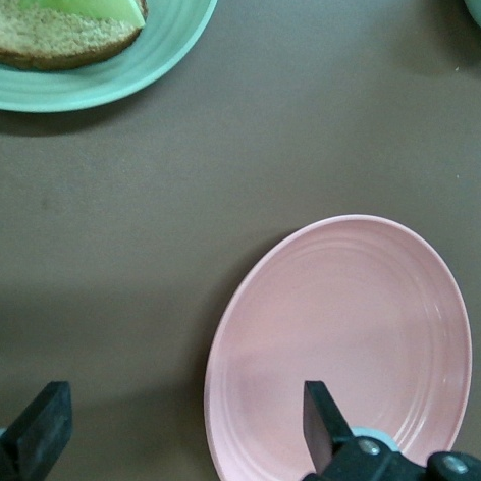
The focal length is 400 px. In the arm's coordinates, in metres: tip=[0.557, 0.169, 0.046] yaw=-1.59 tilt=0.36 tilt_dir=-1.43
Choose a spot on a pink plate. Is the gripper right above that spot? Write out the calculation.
Pink plate: pixel (354, 307)
Going straight down, the gripper lands at: (158, 351)
Offset right in the picture ≈ 0.134 m
Offset up in the picture ≈ 0.013 m
Picture right, in the arm's axes = (cos(yaw), sin(yaw)) = (cos(-1.59), sin(-1.59)) = (-0.019, -1.000)
Picture up, in the arm's axes = (-sin(yaw), cos(yaw)) = (1.000, -0.019)
Move = offset right · picture right + offset up · picture up = 0.134 · (-0.019, -1.000) + 0.013 · (1.000, -0.019) = (0.010, -0.134) m
New position = tip + move = (0.557, 0.169) + (0.010, -0.134) = (0.567, 0.035) m
Length of the move = √(0.010² + (-0.134)²) = 0.134 m
Lined up (within 0.02 m)? 0.134 ≥ 0.02, so no
